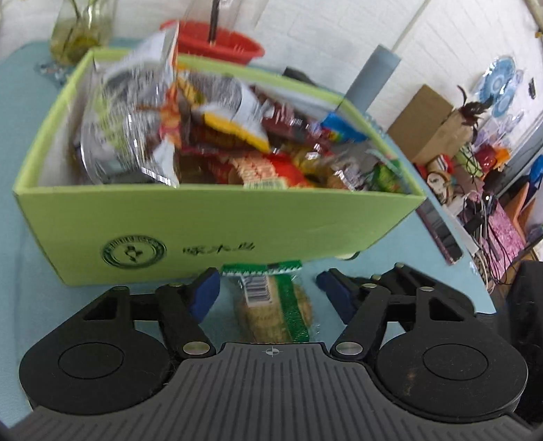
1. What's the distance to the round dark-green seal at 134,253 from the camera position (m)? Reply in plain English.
Along the camera's viewing axis, the round dark-green seal at 134,253 is 0.124 metres out.
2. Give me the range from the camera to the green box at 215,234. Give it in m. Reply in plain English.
The photo places the green box at 215,234 at a depth of 0.136 metres.
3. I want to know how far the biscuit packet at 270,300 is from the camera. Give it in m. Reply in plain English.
The range from the camera to the biscuit packet at 270,300 is 0.167 metres.
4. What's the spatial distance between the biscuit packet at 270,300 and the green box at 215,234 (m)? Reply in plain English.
Measured point to point, the biscuit packet at 270,300 and the green box at 215,234 are 0.063 metres apart.
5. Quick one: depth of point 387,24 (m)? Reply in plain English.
Measured from the camera, point 387,24 is 0.477 metres away.
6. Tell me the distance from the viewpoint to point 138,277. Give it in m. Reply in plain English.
The camera is separated from point 138,277 by 0.148 metres.
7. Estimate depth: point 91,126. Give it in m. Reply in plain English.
The distance from the camera to point 91,126 is 0.119 metres.
